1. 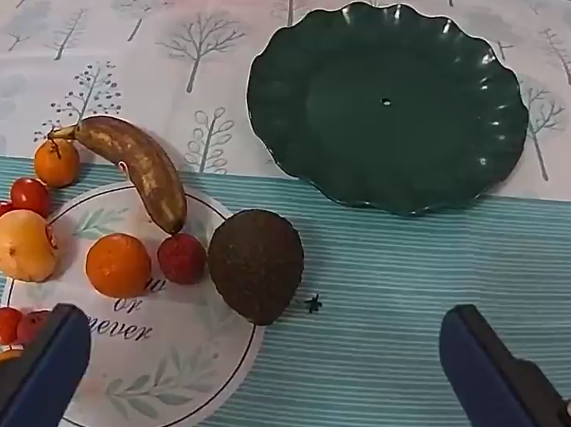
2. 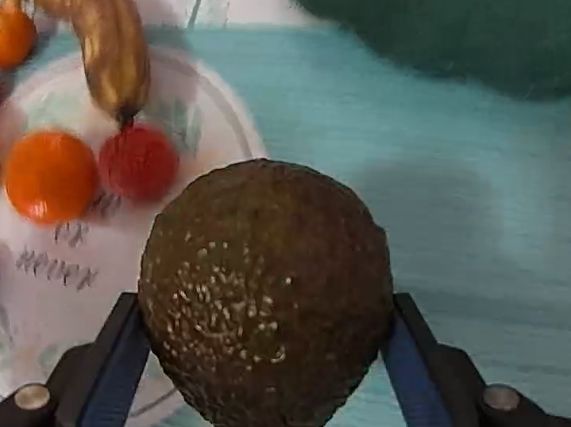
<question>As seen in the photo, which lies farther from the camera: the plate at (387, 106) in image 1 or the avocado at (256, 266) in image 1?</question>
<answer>The plate.</answer>
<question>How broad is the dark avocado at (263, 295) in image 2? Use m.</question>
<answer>0.059 m.</answer>
